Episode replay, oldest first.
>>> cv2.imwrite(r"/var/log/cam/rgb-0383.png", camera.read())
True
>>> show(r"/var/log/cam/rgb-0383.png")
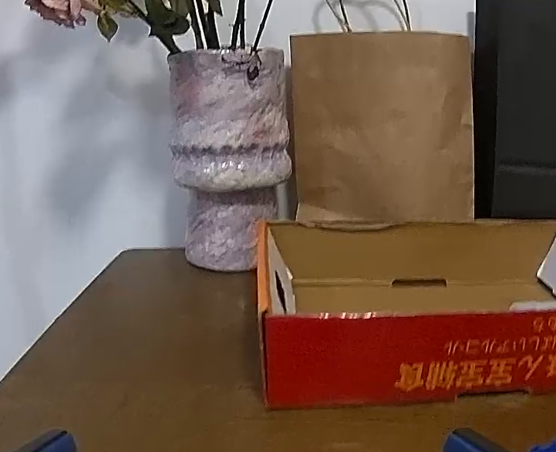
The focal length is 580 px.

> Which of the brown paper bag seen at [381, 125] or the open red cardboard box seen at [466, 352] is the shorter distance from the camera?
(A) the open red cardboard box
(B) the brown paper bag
A
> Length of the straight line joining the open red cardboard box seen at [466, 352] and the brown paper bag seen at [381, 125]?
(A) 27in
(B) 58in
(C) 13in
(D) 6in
C
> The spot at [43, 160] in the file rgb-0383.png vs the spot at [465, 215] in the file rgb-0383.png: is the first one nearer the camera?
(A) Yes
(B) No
B
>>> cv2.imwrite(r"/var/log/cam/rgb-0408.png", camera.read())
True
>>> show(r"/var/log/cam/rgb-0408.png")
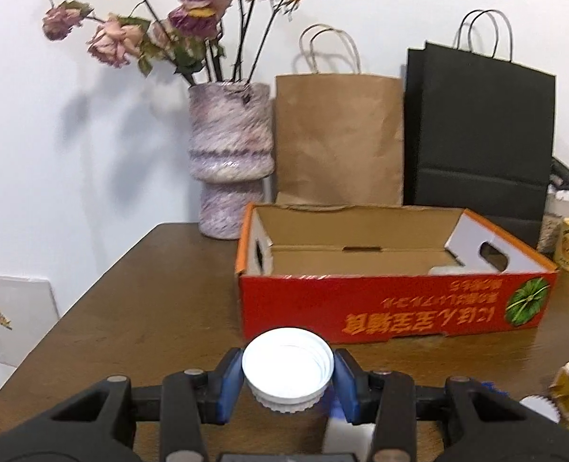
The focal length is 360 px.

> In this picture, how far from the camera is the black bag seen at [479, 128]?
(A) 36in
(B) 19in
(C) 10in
B
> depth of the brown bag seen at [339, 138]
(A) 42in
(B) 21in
B
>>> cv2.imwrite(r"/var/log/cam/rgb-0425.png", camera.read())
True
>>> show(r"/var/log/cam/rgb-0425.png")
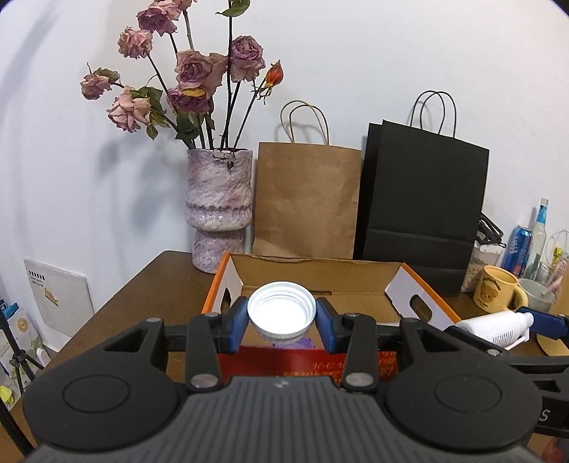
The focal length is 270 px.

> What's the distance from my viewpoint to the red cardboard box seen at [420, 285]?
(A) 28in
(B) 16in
B
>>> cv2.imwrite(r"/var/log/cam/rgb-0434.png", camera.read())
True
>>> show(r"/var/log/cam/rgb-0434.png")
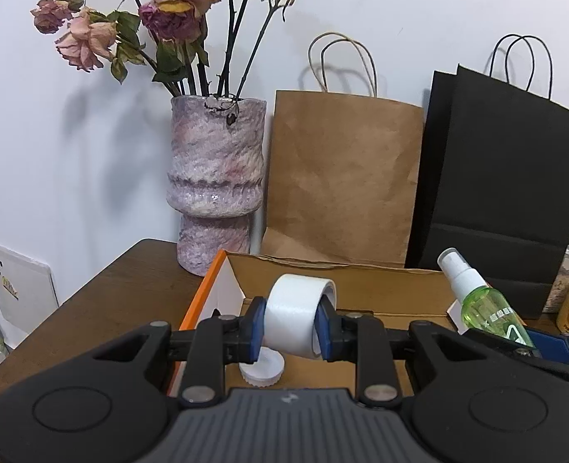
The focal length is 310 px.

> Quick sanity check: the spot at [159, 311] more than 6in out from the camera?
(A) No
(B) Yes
B
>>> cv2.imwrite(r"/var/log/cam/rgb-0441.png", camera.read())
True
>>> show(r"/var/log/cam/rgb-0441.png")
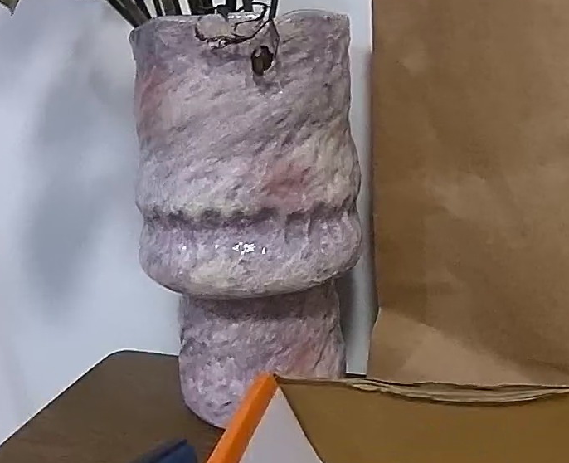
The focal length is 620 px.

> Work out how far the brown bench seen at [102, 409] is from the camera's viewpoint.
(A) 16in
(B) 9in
A
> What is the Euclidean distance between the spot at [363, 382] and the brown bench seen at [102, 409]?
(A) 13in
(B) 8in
B
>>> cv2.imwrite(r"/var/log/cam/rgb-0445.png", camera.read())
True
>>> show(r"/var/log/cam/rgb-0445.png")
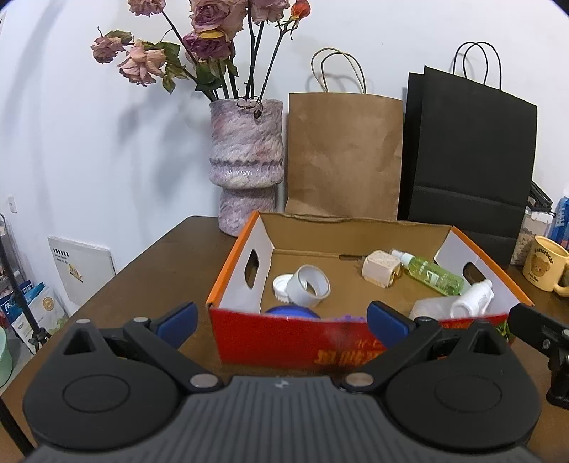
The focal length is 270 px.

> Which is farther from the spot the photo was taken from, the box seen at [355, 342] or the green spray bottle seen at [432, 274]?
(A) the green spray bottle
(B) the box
A
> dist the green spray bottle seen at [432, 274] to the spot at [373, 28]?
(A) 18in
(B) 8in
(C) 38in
A
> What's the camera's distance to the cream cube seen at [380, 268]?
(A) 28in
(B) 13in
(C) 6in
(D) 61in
B
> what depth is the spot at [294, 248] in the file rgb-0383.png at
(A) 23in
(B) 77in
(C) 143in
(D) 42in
A
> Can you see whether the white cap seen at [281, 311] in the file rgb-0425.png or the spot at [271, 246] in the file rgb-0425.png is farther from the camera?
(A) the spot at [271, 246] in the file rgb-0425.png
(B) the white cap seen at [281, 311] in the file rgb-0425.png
A
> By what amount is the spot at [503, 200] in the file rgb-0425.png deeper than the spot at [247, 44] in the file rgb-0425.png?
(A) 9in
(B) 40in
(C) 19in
A
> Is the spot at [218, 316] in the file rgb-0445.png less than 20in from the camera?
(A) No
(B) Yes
B
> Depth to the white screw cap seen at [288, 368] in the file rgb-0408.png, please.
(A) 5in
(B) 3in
A
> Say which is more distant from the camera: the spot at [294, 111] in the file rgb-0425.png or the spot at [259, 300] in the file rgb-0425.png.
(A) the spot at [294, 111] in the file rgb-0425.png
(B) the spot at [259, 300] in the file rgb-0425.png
A
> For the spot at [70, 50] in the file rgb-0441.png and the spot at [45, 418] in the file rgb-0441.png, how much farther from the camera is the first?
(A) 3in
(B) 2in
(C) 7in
A
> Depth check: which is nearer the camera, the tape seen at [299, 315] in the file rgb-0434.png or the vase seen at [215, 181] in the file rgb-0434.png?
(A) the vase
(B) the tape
B
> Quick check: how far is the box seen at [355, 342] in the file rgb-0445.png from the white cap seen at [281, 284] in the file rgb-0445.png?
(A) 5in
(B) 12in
A
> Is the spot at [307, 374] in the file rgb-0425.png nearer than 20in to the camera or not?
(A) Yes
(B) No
A
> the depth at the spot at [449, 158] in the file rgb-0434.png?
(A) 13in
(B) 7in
A
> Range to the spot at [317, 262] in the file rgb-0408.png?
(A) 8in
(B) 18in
B
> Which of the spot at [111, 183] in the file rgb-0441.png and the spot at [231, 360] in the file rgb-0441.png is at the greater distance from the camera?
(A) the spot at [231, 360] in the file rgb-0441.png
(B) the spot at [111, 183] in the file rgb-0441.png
B
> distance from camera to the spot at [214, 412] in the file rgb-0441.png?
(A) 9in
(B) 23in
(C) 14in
C
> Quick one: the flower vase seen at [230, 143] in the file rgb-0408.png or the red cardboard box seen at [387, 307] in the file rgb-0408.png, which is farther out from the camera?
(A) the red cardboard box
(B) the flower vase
B
